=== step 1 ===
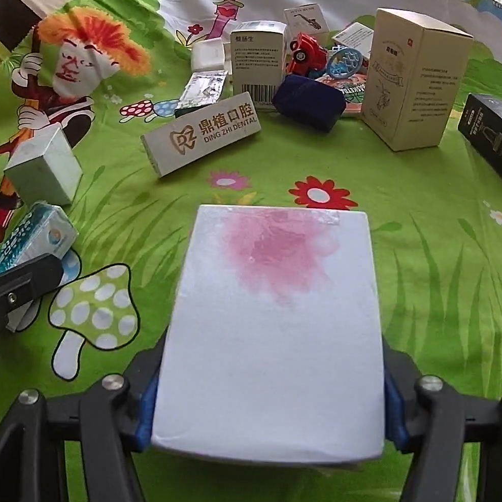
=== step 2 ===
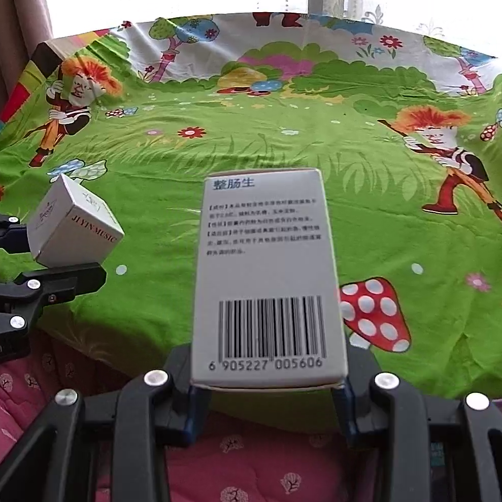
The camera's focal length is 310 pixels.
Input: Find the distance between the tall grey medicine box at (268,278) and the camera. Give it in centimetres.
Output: 8.2
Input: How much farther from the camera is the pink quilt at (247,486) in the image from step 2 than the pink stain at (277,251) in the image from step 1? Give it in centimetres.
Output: 5.6
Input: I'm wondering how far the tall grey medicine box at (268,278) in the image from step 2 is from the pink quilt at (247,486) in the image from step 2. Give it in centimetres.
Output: 17.5
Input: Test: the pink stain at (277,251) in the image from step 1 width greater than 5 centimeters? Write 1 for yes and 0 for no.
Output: 0
